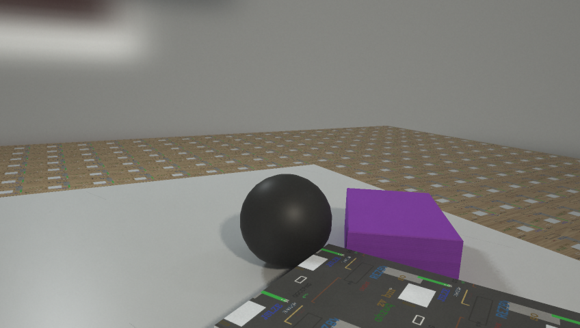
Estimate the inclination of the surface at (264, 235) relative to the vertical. roughly 0 deg
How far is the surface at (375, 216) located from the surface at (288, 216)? roughly 73 millimeters
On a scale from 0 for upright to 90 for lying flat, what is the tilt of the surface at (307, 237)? roughly 0 deg
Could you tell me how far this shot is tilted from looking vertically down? roughly 77 deg
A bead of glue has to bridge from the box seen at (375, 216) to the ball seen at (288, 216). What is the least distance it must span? roughly 11 millimeters
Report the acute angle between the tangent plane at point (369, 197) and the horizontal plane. roughly 0 deg
